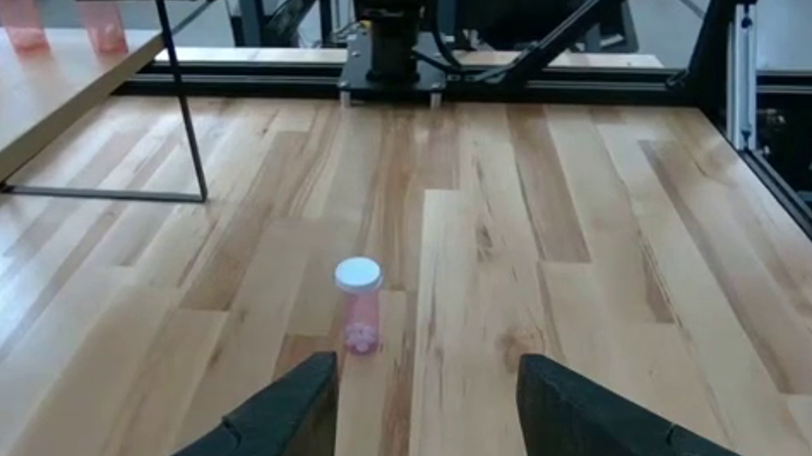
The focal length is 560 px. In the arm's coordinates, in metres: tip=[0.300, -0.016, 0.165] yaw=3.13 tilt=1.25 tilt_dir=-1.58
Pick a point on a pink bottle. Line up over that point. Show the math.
Pink bottle: pixel (358, 270)
Spot straight below the gripper: below the picture
Gap right in the picture ~ -0.030 m
Gap up in the picture ~ 0.186 m
Picture right, in the arm's axes = (cos(yaw), sin(yaw)) = (cos(3.13), sin(3.13)) = (-1.000, 0.012)
Picture up, in the arm's axes = (-sin(yaw), cos(yaw)) = (-0.012, -1.000)
Move = gap right * picture right + gap up * picture up = -0.030 * (-1.000, 0.012) + 0.186 * (-0.012, -1.000) = (0.028, -0.186) m
New position = tip + move = (0.300, -0.016) + (0.028, -0.186) = (0.328, -0.202) m
Length of the move = sqrt(0.028**2 + (-0.186)**2) = 0.188 m
Already lined up (within 0.02 m)? 0.188 >= 0.02, so no
